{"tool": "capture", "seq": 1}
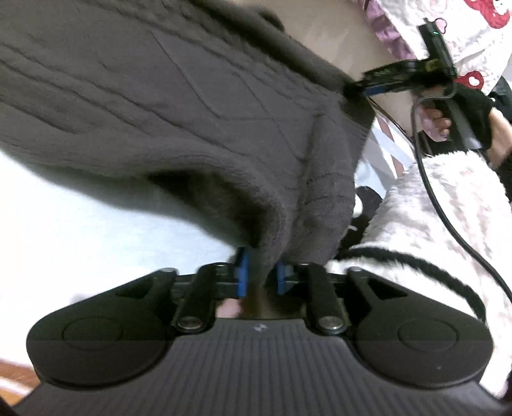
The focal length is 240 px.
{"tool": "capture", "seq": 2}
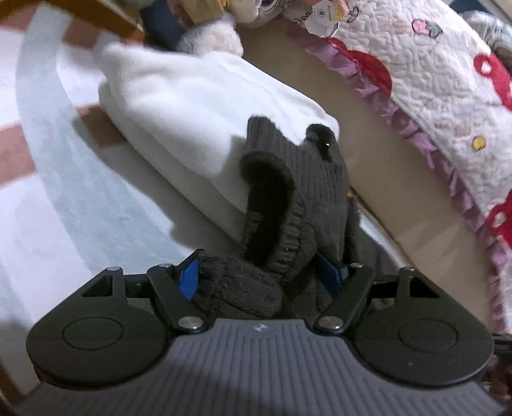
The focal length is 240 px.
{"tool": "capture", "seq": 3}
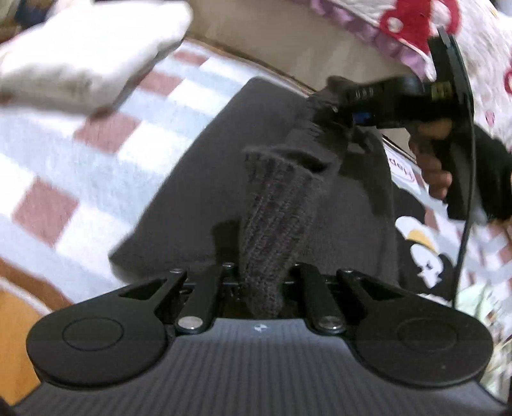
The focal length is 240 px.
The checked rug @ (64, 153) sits 21 cm from the camera.
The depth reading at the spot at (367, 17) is 36 cm.
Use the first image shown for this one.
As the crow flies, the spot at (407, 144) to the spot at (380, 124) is 17 cm.
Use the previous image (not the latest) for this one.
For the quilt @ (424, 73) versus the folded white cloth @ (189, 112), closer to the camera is the folded white cloth.
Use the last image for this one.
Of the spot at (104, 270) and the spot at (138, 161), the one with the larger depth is the spot at (138, 161).
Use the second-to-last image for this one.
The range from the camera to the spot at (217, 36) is 35 cm.
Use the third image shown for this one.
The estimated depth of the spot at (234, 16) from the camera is 43 cm.
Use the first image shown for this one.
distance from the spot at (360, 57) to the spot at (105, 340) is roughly 60 cm
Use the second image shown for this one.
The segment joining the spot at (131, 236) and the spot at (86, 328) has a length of 11 cm.
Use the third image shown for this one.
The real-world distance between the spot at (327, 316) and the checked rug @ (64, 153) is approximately 30 cm.
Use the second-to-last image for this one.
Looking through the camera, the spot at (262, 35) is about 48 cm away.
